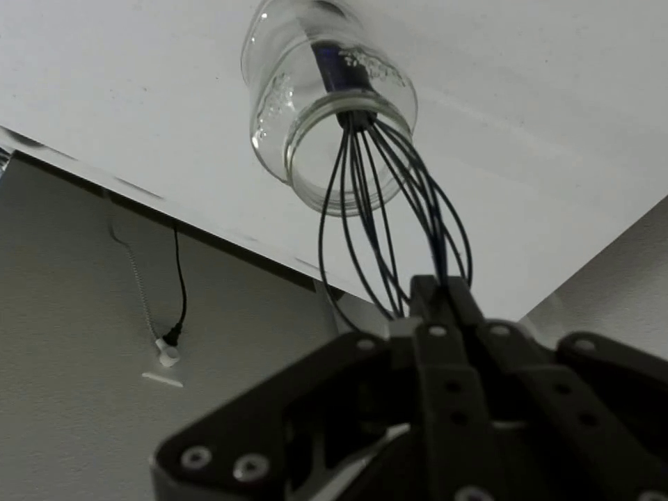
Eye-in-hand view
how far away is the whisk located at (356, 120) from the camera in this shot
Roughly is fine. The whisk located at (356, 120) sits about 9 inches away.
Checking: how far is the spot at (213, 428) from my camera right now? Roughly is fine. About 4 inches.
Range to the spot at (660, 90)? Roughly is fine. 17 inches or so.
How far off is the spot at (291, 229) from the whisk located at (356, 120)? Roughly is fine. Best guess: 10 inches.
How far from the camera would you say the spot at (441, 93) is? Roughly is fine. That's 16 inches.
